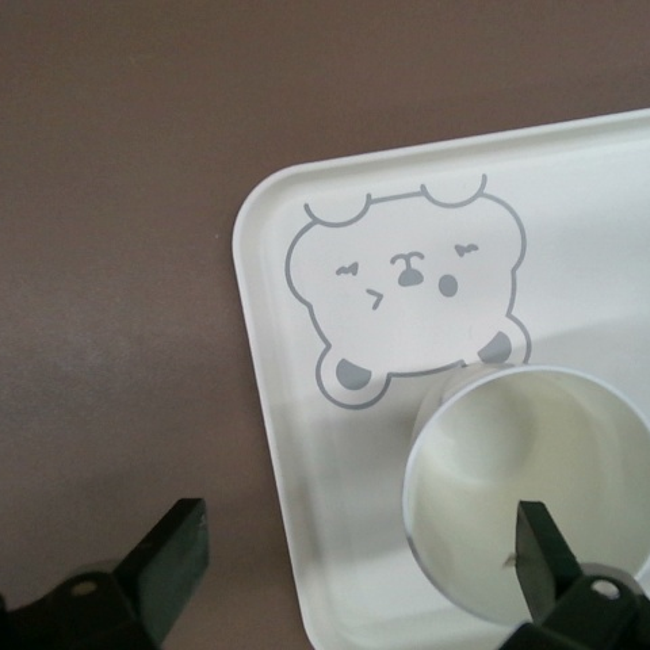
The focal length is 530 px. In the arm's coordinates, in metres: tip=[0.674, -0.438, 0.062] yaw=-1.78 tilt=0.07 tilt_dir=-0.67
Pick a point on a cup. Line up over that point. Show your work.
Cup: at (505, 434)
Spot straight below the gripper: (366, 469)
Error right in the picture ≈ 0.061 m
Error up in the picture ≈ 0.014 m
Picture right, in the arm's axes = (cos(yaw), sin(yaw)) = (cos(-1.78), sin(-1.78)) = (-0.208, -0.978)
Picture up, in the arm's axes = (-sin(yaw), cos(yaw)) = (0.978, -0.208)
Move = error right × picture right + error up × picture up = 0.061 × (-0.208, -0.978) + 0.014 × (0.978, -0.208) = (0.001, -0.063) m
Target = tip + move = (0.674, -0.438) + (0.001, -0.063) = (0.675, -0.501) m
Length of the move = √(0.001² + (-0.063)²) = 0.063 m
Lined up already (within 0.02 m)? 0.063 ≥ 0.02, so no
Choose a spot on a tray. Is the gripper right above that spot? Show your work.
Tray: at (638, 249)
Spot straight below the gripper: (366, 469)
Error right in the picture ≈ 0.121 m
Error up in the picture ≈ 0.094 m
Picture right, in the arm's axes = (cos(yaw), sin(yaw)) = (cos(-1.78), sin(-1.78)) = (-0.208, -0.978)
Picture up, in the arm's axes = (-sin(yaw), cos(yaw)) = (0.978, -0.208)
Move = error right × picture right + error up × picture up = 0.121 × (-0.208, -0.978) + 0.094 × (0.978, -0.208) = (0.067, -0.138) m
Target = tip + move = (0.674, -0.438) + (0.067, -0.138) = (0.741, -0.576) m
Length of the move = √(0.067² + (-0.138)²) = 0.153 m
Lined up (within 0.02 m)? 0.153 ≥ 0.02, so no
